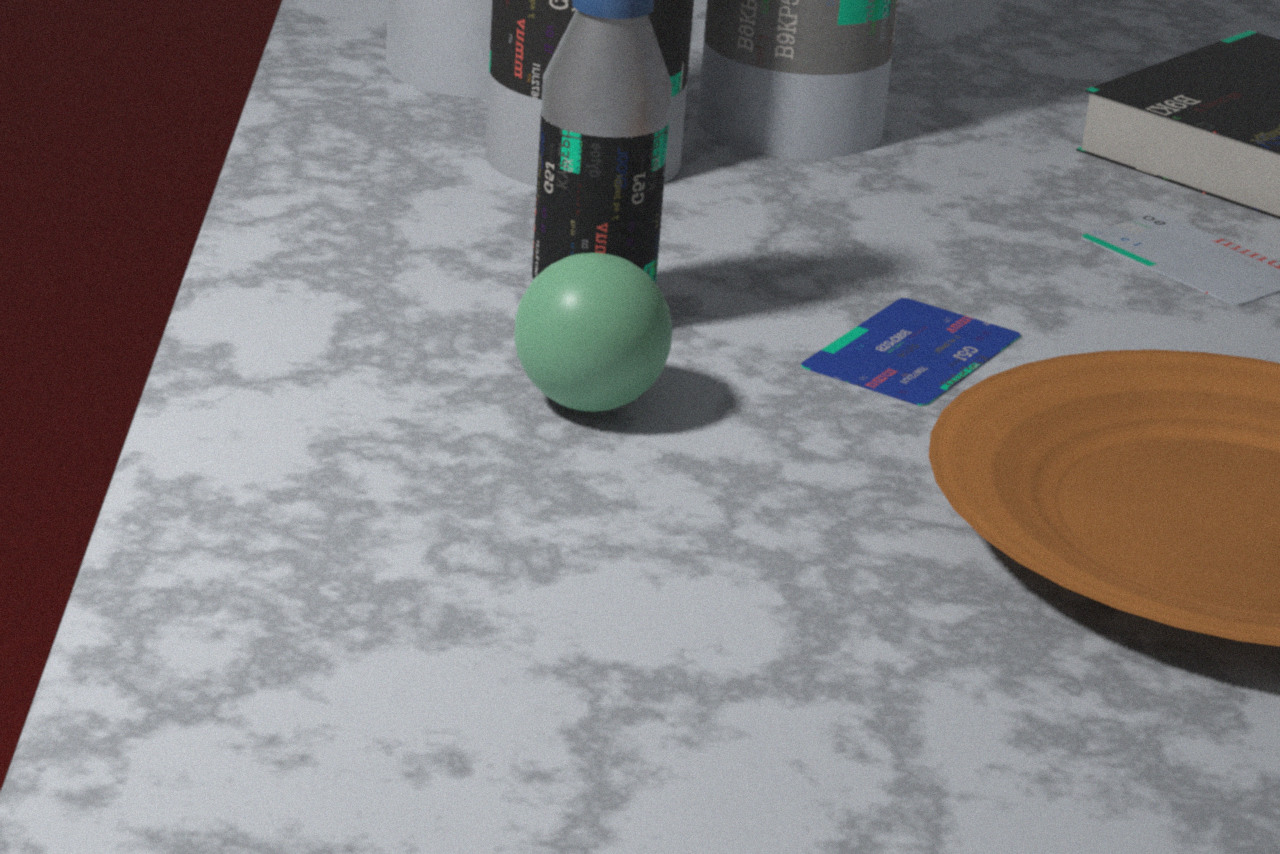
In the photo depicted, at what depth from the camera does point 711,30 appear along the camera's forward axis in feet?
3.941

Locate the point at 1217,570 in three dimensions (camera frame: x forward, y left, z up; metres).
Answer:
(0.863, -0.191, -0.047)

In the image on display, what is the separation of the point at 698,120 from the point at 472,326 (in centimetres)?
26.5

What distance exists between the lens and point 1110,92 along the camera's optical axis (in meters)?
1.219

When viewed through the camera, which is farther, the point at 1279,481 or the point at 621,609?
the point at 1279,481

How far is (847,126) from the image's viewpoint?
1.198m

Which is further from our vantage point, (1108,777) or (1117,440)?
(1117,440)

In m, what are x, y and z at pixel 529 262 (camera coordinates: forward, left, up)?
(1.066, 0.045, 0.067)

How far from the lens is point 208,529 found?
2.783ft

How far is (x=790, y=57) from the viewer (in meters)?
1.177

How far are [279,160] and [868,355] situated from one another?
29.8 centimetres

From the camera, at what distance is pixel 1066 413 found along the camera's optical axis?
94.7cm

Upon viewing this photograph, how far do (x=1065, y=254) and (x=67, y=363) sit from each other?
5.619ft

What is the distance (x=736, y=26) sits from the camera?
1.184 metres

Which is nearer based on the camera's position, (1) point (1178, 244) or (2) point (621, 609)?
(2) point (621, 609)

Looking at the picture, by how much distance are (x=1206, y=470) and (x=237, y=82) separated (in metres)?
2.658

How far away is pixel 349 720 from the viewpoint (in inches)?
29.68

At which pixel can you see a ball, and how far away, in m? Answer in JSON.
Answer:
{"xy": [593, 332], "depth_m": 0.911}
